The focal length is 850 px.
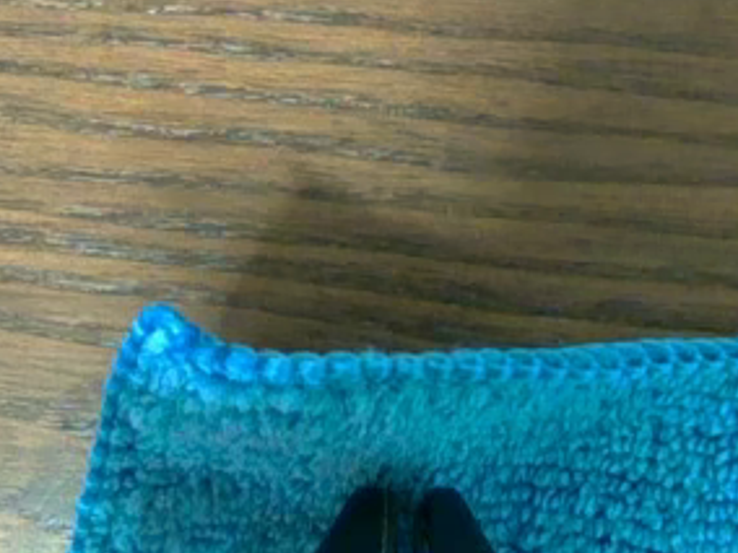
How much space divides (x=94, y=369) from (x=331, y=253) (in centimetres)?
3.2

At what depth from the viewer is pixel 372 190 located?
103 millimetres

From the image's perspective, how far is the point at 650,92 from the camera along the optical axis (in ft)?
0.337

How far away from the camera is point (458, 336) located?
10.2 centimetres

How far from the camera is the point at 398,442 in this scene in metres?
0.097

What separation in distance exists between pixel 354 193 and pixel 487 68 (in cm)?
2.3

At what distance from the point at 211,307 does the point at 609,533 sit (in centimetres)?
5.4

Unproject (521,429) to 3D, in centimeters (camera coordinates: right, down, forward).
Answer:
(1.7, 1.7, 9.7)

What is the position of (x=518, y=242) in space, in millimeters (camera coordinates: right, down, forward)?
(18, -4, 102)

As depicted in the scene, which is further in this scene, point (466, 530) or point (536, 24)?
point (536, 24)

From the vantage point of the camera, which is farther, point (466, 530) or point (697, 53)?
point (697, 53)

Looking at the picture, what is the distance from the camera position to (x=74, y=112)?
0.106 meters

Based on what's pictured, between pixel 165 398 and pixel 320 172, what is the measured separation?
0.032 metres

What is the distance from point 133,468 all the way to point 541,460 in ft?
0.153

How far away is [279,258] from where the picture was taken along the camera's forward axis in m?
0.103

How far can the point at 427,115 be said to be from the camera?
10.4 cm

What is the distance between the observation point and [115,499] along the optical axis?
0.324 ft

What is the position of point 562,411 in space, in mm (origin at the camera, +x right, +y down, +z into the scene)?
(22, 15, 96)

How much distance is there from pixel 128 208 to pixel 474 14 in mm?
49

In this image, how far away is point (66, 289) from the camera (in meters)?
0.104
